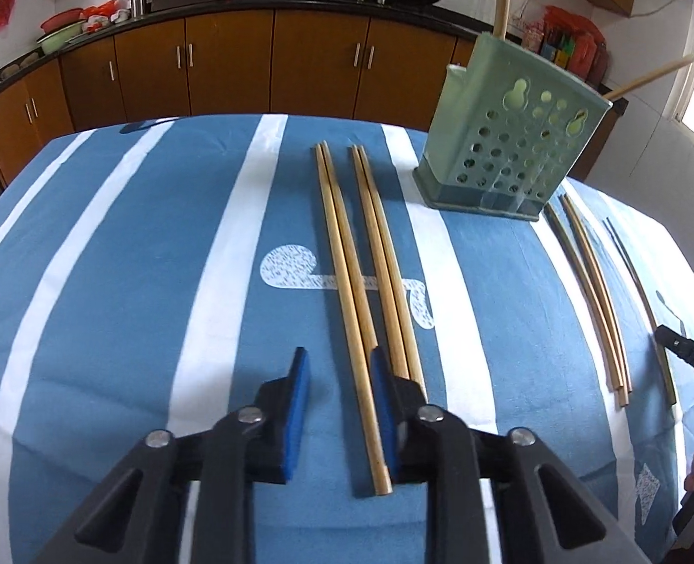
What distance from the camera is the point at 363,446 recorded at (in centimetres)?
12.0

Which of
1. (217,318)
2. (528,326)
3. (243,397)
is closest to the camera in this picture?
(243,397)

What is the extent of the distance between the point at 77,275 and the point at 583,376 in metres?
0.341

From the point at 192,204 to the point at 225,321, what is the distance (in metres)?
0.102

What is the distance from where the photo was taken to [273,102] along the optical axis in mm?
1149

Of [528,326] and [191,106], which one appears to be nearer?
[528,326]

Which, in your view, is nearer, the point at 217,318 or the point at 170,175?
the point at 217,318

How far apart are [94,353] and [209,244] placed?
0.096m

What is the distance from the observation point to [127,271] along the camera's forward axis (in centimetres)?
15.2

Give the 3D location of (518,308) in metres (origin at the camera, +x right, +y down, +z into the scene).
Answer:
(0.115, 0.017, 0.182)

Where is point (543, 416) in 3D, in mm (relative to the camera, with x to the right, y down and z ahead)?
(112, 76, 136)

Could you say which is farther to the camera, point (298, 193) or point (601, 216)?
point (601, 216)

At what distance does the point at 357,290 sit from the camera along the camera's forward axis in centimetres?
16.5

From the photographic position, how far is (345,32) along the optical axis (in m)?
0.914

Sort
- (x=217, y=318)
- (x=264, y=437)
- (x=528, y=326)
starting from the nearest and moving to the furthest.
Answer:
(x=264, y=437)
(x=217, y=318)
(x=528, y=326)

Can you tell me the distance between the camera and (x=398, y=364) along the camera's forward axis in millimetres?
141

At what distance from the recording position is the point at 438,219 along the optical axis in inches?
8.79

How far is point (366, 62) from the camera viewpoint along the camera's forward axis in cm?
102.8

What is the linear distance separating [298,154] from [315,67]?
1102 mm

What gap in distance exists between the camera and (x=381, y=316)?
6.42 inches

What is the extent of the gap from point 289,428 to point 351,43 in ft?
4.343

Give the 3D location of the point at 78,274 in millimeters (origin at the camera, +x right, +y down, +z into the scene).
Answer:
(-174, -5, 143)

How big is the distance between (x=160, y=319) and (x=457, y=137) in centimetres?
21.5
